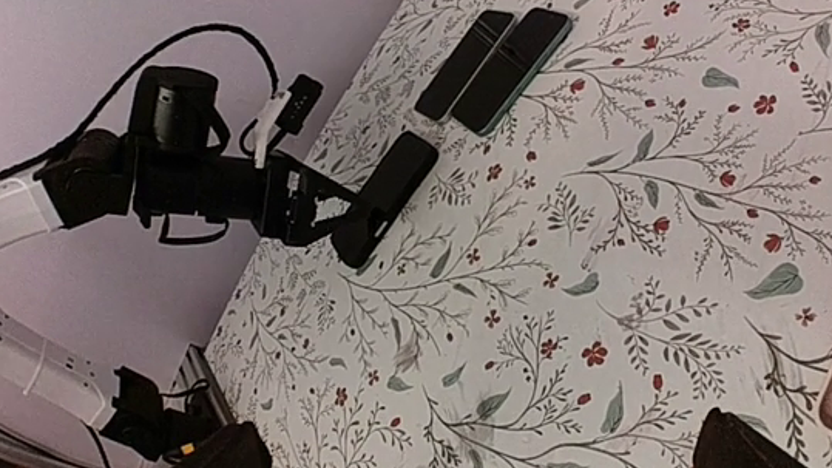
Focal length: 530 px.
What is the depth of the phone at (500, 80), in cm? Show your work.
Actual span ≈ 14.4 cm
Endpoints: (465, 126), (554, 13)
Apparent span = √((554 − 465)² + (126 − 13)²) = 144 px
Depth = focal length × actual span / apparent span = 530 × 14.4 / 144 = 53.0 cm
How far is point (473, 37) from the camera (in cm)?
58.3
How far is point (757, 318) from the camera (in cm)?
25.8
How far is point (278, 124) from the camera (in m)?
0.441
